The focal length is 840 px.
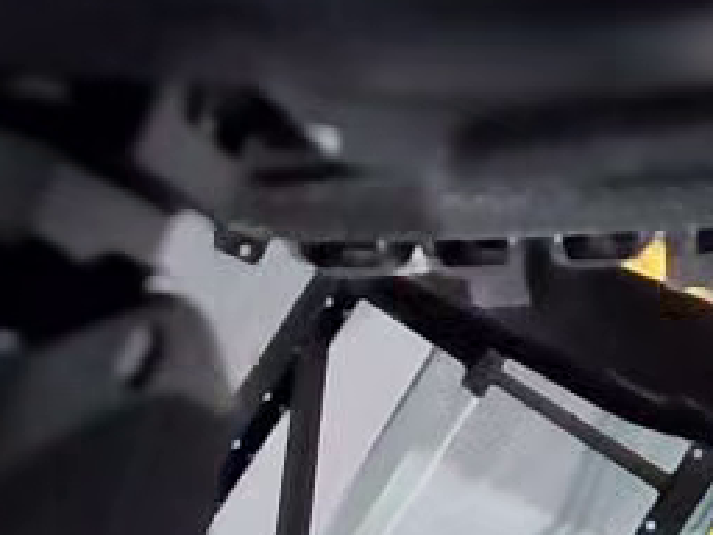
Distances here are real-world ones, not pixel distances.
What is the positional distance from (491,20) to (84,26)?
2.3cm

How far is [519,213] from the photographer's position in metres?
0.07

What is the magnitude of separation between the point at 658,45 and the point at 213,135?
2.9 centimetres

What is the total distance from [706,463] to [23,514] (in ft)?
1.79

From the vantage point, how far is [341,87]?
57mm

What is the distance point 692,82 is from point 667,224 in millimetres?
26

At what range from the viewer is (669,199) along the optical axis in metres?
0.07

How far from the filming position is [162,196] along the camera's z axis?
6.4 centimetres

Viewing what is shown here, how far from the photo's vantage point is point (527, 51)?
5.3 centimetres

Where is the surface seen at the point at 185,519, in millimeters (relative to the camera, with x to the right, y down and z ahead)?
(-13, 19, 62)

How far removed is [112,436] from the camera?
2.11 inches

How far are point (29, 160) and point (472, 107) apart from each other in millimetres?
28

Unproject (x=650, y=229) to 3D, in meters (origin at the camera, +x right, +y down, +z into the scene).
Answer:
(0.028, -0.003, 0.079)

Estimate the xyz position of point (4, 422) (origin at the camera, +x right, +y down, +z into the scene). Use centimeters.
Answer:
(-1.9, 0.8, 4.7)

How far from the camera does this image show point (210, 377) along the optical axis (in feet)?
0.21

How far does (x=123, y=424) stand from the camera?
54mm

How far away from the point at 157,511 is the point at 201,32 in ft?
0.10

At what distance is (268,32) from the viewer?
5.4 cm
